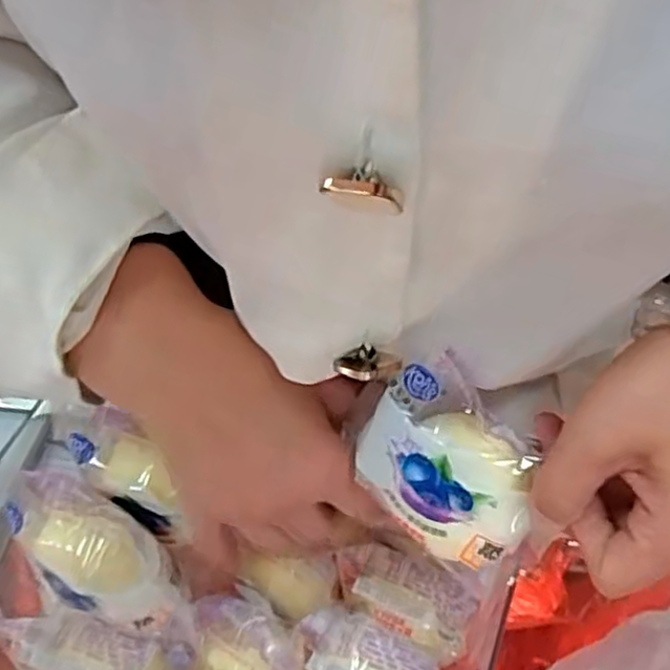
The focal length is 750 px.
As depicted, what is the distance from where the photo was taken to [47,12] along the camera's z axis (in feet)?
0.708

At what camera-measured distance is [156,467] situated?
0.364m

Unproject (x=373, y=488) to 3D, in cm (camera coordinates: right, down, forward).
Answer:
(1.6, 6.3, 31.3)

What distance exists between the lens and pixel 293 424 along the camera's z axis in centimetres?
30.4

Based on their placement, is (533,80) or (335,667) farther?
(335,667)

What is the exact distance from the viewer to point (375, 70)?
0.176 meters

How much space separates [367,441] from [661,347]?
0.121m

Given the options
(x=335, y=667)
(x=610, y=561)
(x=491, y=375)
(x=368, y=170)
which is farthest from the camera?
(x=335, y=667)

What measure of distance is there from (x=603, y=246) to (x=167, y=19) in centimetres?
13.3

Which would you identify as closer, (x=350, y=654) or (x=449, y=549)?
(x=449, y=549)

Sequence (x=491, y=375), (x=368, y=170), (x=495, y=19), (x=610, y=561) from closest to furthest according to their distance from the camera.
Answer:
(x=495, y=19) < (x=368, y=170) < (x=610, y=561) < (x=491, y=375)

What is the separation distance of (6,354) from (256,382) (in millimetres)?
95

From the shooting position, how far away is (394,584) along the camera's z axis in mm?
390

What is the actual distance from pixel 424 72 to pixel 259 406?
16.4cm

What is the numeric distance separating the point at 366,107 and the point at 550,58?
0.046 m

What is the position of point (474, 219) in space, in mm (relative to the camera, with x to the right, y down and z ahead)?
(39, -33, 208)

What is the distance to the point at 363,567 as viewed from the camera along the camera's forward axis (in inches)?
15.83

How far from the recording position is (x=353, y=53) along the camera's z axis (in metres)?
0.176

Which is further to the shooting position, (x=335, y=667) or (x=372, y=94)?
(x=335, y=667)

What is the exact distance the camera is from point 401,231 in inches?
8.56

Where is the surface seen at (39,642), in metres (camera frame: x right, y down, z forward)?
(-0.138, 0.144, 0.380)

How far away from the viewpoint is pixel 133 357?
29.1cm
